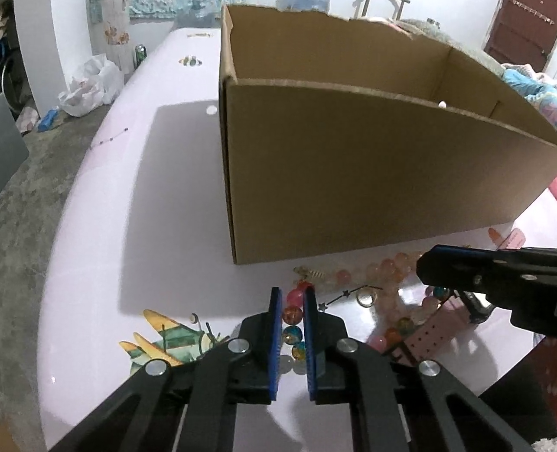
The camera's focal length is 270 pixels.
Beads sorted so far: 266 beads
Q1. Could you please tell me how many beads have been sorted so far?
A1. 266 beads

Q2. Which is nearer to us in this shot, the spot at (169, 190) or the spot at (199, 293)? Reply in plain English.
A2. That's the spot at (199, 293).

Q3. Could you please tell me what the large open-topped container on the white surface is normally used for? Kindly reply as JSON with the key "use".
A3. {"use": "storing or carrying items"}

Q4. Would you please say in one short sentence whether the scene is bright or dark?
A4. The scene is brightly lit, with soft shadows on the white surface.

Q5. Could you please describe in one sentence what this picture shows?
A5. A black gripper reaches towards a string of colourful beads on a white table with printed designs, in front of an open brown cardboard box.

Q6. am i right that the spot at (482, 39) is further from camera than the spot at (510, 152)
Write 1 for yes and 0 for no.
A6. 1

Q7. I'm trying to figure out if the box located at (377, 179) or the table located at (138, 222) is closer to the camera. Which? Reply in plain English.
A7. Pretty sure it's the box.

Q8. If I'm looking through this camera, how far away is the spot at (327, 94)? (Unit: millimetres) No need to be exact. Reply in plain English.
A8. It's 72mm away.

